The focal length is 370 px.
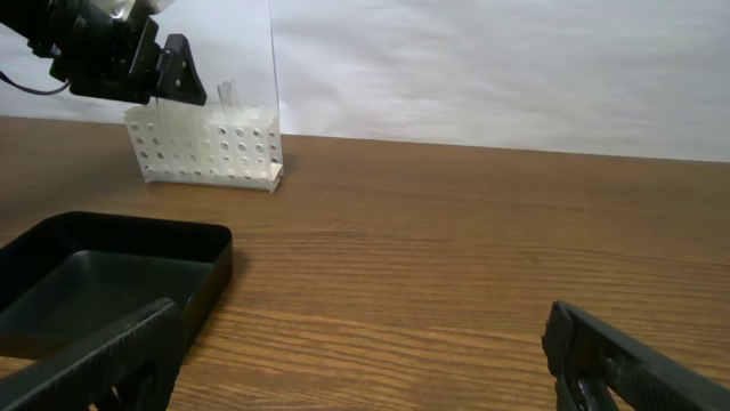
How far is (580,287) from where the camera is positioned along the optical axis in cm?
35.1

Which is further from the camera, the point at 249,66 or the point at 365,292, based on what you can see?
the point at 249,66

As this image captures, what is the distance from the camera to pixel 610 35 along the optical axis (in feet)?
1.671

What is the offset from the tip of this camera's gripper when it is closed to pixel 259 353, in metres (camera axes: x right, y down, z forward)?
(-0.079, 0.079, 0.184)

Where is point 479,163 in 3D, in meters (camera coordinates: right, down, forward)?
(0.176, -0.069, 0.566)

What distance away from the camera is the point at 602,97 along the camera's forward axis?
0.556 metres

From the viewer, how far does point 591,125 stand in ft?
1.907

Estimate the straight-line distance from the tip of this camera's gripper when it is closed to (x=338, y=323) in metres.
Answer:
0.220

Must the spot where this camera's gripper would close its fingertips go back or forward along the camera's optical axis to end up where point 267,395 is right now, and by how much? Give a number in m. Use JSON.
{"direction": "forward", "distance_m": 0.156}

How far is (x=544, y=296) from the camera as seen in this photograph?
1.116 feet

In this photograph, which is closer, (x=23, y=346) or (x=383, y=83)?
(x=23, y=346)

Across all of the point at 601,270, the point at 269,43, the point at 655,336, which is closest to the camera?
the point at 655,336

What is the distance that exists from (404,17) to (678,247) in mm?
443

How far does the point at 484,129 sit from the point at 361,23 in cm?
25.2

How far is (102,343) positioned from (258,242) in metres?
0.326

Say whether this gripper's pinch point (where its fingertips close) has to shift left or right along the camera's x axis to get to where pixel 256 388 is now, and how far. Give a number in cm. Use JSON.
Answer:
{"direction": "left", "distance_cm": 7.5}

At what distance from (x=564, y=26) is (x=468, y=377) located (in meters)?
0.486

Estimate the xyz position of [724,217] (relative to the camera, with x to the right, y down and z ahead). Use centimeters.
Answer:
(44.7, 1.0, 45.9)

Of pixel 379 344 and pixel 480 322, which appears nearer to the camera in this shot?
pixel 379 344

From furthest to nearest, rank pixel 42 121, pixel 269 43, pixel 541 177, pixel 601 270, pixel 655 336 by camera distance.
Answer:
pixel 42 121, pixel 269 43, pixel 541 177, pixel 601 270, pixel 655 336

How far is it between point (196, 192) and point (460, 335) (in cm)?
36.2

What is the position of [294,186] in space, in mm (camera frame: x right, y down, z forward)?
(-91, -30, 497)

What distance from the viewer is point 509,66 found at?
0.547 meters

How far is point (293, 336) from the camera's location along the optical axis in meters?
0.297

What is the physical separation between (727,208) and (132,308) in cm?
68.8

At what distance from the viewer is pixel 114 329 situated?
0.080m

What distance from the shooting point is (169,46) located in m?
0.367
